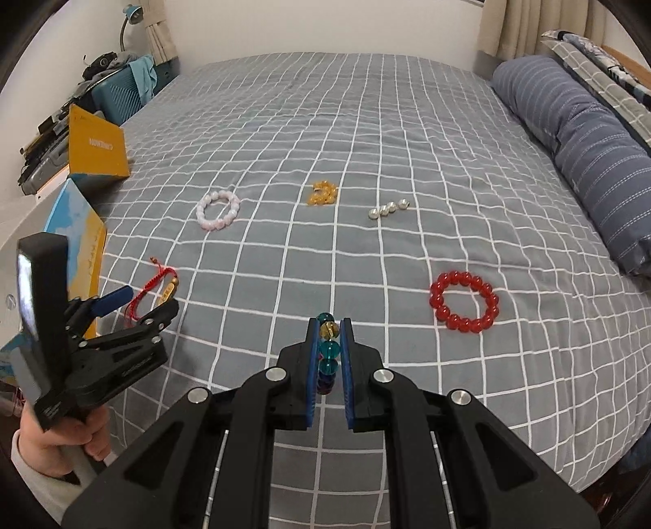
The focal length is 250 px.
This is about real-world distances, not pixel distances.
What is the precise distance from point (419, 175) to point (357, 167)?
0.309 feet

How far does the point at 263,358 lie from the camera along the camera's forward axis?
0.196 metres

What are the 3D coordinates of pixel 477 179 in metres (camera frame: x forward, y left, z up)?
(0.349, -0.241, 0.143)

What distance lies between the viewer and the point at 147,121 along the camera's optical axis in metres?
0.596

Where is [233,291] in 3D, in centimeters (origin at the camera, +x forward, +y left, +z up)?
(23.0, 9.6, -2.6)

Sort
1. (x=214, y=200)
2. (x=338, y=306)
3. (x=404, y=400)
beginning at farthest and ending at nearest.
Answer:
(x=214, y=200) > (x=338, y=306) > (x=404, y=400)

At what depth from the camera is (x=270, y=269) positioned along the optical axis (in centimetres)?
24.3

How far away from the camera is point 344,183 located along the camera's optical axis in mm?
326

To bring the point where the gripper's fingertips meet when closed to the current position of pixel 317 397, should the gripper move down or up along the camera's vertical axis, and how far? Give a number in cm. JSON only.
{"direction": "down", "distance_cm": 6.7}

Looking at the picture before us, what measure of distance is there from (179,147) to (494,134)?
770mm

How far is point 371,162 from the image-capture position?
0.365 m

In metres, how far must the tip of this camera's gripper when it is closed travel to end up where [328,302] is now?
0.097

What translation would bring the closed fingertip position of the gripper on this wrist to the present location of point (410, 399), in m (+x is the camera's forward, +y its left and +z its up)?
(-0.064, -0.023, -0.004)

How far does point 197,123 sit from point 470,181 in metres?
0.649

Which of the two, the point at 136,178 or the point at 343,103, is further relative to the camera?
the point at 343,103

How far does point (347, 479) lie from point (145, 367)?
0.167m

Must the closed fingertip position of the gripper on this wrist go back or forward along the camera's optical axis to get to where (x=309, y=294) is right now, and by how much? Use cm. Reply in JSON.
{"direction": "forward", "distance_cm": 10.1}

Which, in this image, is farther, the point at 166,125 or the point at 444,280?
the point at 166,125

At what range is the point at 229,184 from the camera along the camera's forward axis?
1.087 ft

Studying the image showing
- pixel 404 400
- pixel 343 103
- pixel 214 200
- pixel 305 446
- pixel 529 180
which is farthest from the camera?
pixel 343 103

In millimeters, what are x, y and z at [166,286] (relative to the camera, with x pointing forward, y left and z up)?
(236, 186, -23)

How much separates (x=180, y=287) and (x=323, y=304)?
0.157 m

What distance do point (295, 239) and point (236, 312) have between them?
9.9 centimetres

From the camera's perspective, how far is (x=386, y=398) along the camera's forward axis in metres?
0.071

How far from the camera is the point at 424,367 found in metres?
0.194

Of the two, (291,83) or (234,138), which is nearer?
(234,138)

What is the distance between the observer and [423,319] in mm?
220
